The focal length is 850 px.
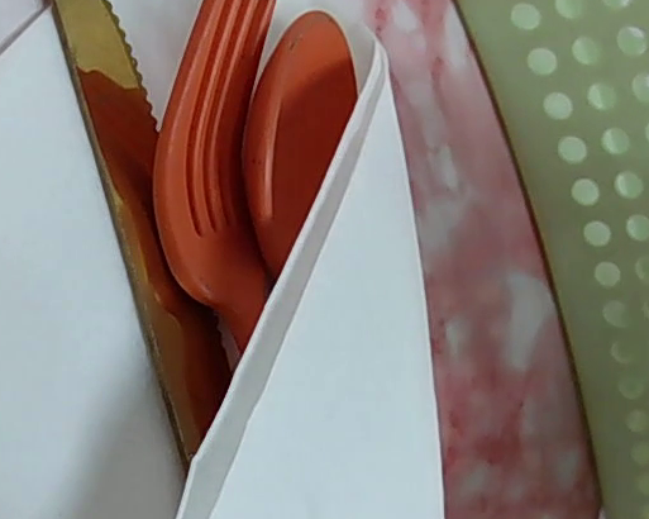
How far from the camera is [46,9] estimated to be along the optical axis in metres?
0.111

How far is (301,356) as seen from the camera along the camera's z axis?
12.9cm

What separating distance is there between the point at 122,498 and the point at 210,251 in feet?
0.119

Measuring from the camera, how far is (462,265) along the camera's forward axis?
221 mm

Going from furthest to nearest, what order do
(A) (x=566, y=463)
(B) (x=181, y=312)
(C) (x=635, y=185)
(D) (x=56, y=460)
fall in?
1. (A) (x=566, y=463)
2. (C) (x=635, y=185)
3. (B) (x=181, y=312)
4. (D) (x=56, y=460)

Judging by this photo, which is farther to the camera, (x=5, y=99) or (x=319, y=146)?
(x=319, y=146)

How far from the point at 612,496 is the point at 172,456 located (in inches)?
10.06

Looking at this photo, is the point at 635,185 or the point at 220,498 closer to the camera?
the point at 220,498

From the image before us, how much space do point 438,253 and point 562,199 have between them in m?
0.084

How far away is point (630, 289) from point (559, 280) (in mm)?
26

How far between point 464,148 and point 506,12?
0.168 feet

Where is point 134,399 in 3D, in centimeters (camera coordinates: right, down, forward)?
(-2.5, 1.9, 11.1)

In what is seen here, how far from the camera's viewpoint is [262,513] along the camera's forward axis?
0.388ft

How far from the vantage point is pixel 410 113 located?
0.691 ft

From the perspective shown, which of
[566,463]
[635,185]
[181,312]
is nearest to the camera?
[181,312]

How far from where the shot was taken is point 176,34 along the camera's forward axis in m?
0.135

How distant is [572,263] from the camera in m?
0.283

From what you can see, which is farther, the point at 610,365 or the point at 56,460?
the point at 610,365

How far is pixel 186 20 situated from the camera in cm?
13.8

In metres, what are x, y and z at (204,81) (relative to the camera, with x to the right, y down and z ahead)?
(-0.017, -0.027, 0.125)

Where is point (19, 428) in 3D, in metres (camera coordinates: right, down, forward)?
(-0.035, 0.020, 0.094)

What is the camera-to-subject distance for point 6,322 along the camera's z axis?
9.5cm

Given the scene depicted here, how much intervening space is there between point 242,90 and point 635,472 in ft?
0.813
